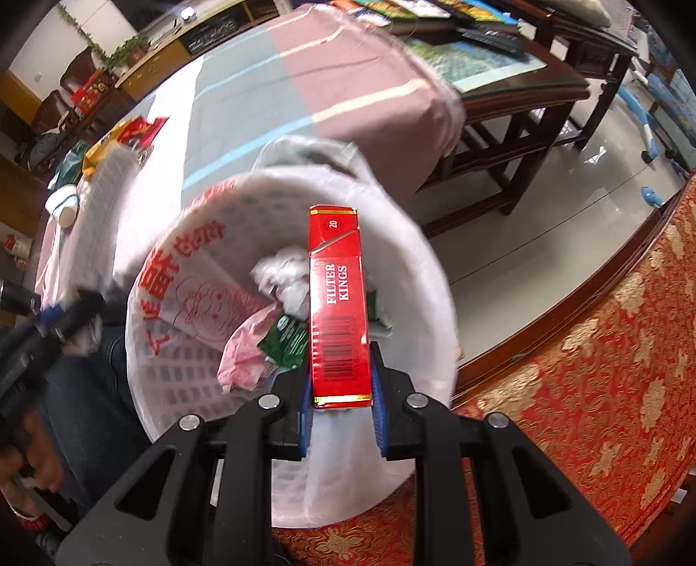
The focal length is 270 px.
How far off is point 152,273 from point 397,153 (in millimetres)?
266

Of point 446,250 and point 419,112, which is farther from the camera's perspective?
point 446,250

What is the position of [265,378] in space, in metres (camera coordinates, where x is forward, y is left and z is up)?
(0.263, 0.084, -0.102)

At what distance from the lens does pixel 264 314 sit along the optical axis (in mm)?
311

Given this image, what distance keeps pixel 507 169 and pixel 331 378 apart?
2.429ft

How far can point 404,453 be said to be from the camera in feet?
0.211

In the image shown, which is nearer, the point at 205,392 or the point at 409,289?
the point at 409,289

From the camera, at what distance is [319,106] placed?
22.8 cm

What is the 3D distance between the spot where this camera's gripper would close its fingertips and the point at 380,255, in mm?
88

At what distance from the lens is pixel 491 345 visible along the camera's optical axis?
0.554 metres

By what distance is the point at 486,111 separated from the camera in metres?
0.222

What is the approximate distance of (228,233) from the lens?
0.808ft

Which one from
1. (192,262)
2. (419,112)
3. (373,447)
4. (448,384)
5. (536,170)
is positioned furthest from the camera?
(536,170)

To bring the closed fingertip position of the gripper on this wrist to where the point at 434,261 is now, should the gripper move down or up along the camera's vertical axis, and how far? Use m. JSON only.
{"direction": "up", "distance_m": 0.049}

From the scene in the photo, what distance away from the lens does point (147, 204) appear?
249mm

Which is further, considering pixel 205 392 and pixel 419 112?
pixel 205 392

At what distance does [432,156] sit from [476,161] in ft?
0.546

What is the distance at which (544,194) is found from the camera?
2.012ft

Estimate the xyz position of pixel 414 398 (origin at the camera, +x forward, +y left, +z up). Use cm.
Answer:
(7.9, -2.2, -3.7)

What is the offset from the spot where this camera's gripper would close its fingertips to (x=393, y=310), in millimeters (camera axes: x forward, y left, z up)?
(78, -37, 15)

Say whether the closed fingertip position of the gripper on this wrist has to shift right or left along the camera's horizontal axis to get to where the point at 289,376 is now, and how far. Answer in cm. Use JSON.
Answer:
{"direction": "left", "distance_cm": 2.2}

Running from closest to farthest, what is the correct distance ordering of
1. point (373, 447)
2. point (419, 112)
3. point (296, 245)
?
point (373, 447) < point (419, 112) < point (296, 245)

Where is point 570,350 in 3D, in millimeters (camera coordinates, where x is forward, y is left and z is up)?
(202, -239, -72)

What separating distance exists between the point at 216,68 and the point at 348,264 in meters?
0.500

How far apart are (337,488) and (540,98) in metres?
0.462

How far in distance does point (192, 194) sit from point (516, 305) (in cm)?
68.3

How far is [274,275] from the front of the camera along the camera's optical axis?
254 mm
